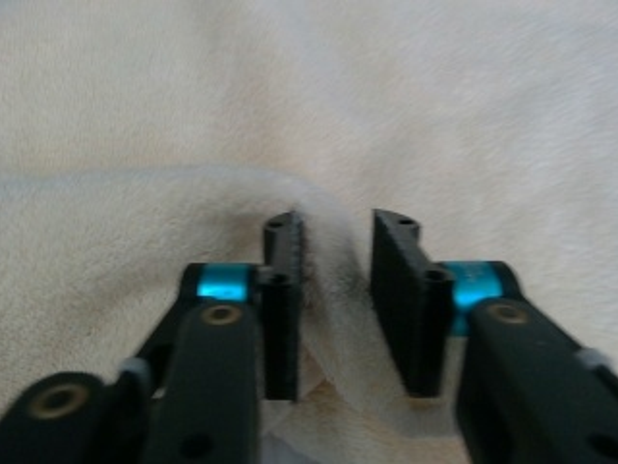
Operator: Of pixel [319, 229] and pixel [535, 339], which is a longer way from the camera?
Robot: pixel [319, 229]
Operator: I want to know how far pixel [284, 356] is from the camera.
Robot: 3.2 inches
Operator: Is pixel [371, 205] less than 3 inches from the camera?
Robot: nope
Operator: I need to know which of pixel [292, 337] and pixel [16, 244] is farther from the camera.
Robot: pixel [16, 244]
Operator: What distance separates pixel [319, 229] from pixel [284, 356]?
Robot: 1.8 inches
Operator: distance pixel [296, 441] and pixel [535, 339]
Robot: 2.1 inches
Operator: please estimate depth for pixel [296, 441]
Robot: 3.5 inches
